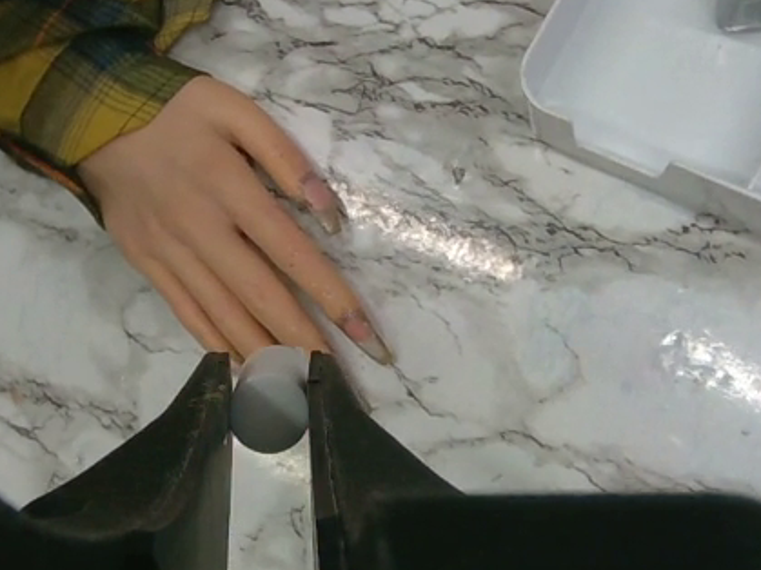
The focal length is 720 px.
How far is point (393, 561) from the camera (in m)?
0.033
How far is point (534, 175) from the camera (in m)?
0.270
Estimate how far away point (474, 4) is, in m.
0.287
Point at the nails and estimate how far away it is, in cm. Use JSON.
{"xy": [362, 329], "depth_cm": 27.3}
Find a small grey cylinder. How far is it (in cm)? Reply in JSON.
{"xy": [269, 405], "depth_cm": 12.6}
